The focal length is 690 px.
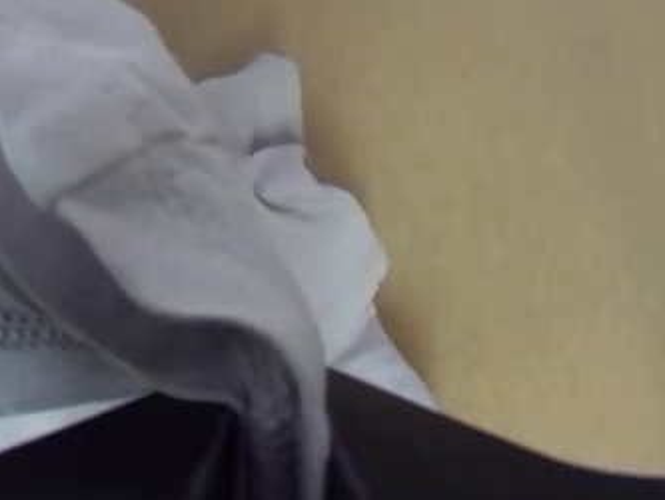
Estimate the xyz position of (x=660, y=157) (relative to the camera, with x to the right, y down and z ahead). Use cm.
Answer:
(29.2, -7.7, 56.1)

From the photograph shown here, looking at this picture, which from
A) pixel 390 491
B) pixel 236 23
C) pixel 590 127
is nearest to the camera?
pixel 390 491

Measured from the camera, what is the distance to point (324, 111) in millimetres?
363

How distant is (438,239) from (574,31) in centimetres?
25.3

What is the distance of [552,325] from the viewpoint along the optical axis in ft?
1.432

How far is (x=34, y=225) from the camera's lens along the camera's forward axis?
9.3 cm

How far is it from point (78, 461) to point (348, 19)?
0.362 m

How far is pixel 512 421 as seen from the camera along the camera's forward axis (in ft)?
1.318

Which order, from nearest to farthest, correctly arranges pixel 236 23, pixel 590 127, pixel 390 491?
pixel 390 491 < pixel 236 23 < pixel 590 127

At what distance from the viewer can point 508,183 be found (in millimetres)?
434

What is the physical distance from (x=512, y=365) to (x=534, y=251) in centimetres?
7.8

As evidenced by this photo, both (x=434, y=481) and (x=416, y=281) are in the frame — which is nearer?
(x=434, y=481)

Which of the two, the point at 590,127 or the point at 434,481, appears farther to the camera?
the point at 590,127

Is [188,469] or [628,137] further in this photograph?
[628,137]

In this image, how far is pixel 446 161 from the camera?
40.6 centimetres

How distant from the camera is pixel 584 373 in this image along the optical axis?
44.8 centimetres

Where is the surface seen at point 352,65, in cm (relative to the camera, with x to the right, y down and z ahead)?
(1.2, -10.4, 38.0)

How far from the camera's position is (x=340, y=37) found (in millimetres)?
379

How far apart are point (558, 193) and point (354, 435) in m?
0.427

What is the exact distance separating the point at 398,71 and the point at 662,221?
294 millimetres

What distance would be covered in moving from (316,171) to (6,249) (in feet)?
0.873

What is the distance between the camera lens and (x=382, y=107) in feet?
1.267

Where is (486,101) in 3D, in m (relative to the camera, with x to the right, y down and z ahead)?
(0.101, -0.096, 0.437)
